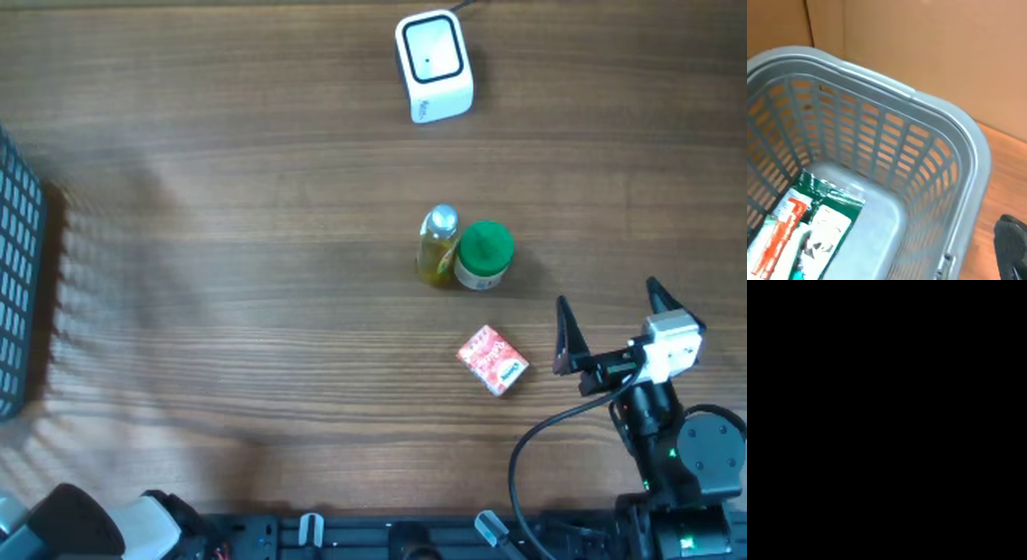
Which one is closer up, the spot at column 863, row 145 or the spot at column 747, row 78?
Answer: the spot at column 747, row 78
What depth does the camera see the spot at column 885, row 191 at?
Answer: 0.473 meters
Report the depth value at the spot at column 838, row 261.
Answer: 0.412 meters
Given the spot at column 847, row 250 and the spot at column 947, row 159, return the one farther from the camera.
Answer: the spot at column 847, row 250
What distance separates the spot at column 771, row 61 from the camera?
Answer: 0.292 meters
